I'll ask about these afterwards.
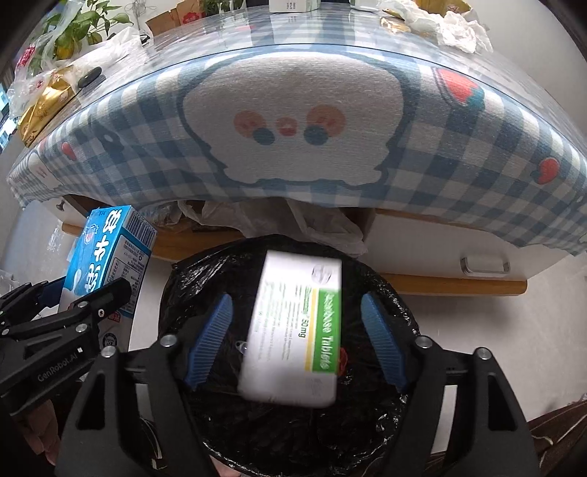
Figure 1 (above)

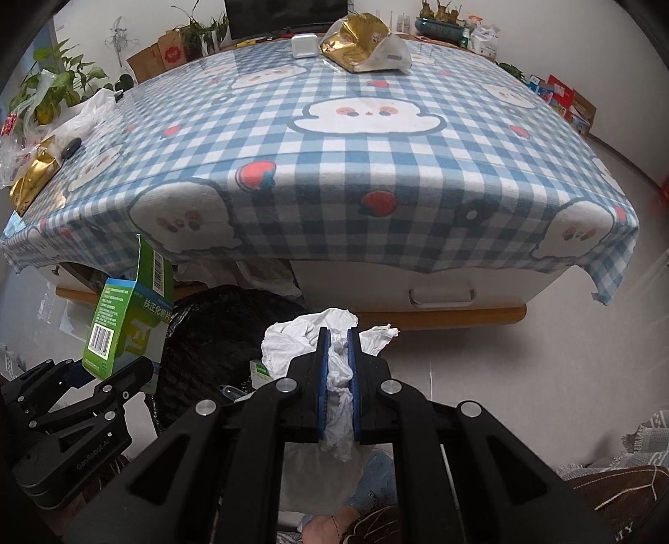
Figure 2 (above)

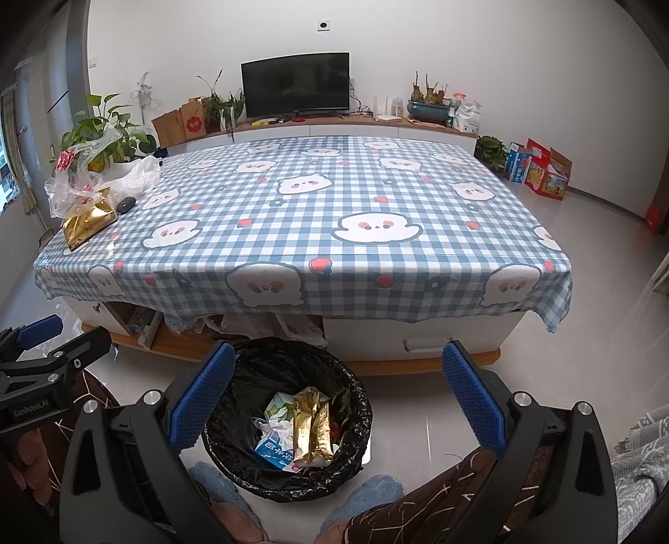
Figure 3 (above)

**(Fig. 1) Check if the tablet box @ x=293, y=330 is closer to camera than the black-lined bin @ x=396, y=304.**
yes

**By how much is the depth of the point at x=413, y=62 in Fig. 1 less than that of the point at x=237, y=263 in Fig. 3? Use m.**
0.242 m

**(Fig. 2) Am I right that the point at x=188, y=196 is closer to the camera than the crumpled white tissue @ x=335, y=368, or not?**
no

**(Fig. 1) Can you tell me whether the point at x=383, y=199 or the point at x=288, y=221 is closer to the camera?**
the point at x=383, y=199

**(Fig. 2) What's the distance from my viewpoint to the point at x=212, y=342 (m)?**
about 0.364 m

